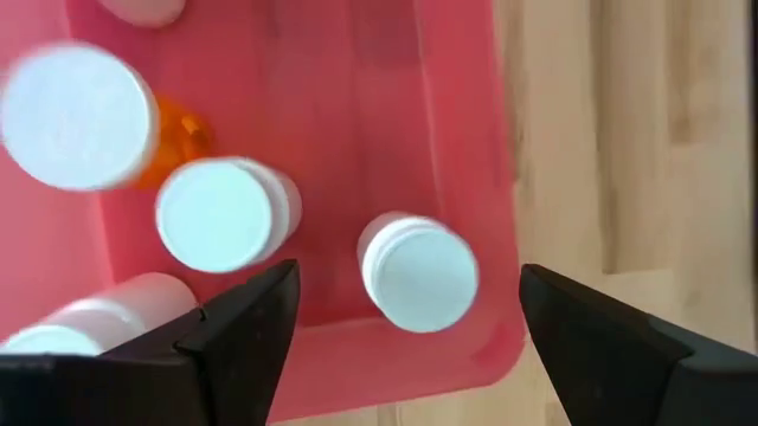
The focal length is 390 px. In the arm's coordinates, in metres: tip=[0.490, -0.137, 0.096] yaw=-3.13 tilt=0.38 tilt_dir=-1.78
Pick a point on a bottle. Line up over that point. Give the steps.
Bottle: at (227, 205)
Going straight down, the gripper lands at: (408, 275)
Gap right in the picture ≈ -0.058 m
Gap up in the picture ≈ 0.023 m
Picture right, in the arm's axes = (cos(yaw), sin(yaw)) = (cos(-3.13), sin(-3.13)) = (-1.000, -0.012)
Picture up, in the arm's axes = (-sin(yaw), cos(yaw)) = (0.012, -1.000)
Move = gap right * picture right + gap up * picture up = -0.058 * (-1.000, -0.012) + 0.023 * (0.012, -1.000) = (0.058, -0.022) m
Target = tip + move = (0.490, -0.137) + (0.058, -0.022) = (0.548, -0.159) m
Length of the move = sqrt(0.058^2 + (-0.022)^2) = 0.062 m
Lined up already (within 0.02 m)? 0.062 >= 0.02, so no
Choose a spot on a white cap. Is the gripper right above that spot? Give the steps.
White cap: at (77, 102)
Going straight down, the gripper lands at: (408, 275)
Gap right in the picture ≈ -0.103 m
Gap up in the picture ≈ 0.054 m
Picture right, in the arm's axes = (cos(yaw), sin(yaw)) = (cos(-3.13), sin(-3.13)) = (-1.000, -0.012)
Picture up, in the arm's axes = (-sin(yaw), cos(yaw)) = (0.012, -1.000)
Move = gap right * picture right + gap up * picture up = -0.103 * (-1.000, -0.012) + 0.054 * (0.012, -1.000) = (0.104, -0.053) m
Target = tip + move = (0.490, -0.137) + (0.104, -0.053) = (0.594, -0.190) m
Length of the move = sqrt(0.104^2 + (-0.053)^2) = 0.117 m
Lined up (within 0.02 m)? 0.117 >= 0.02, so no
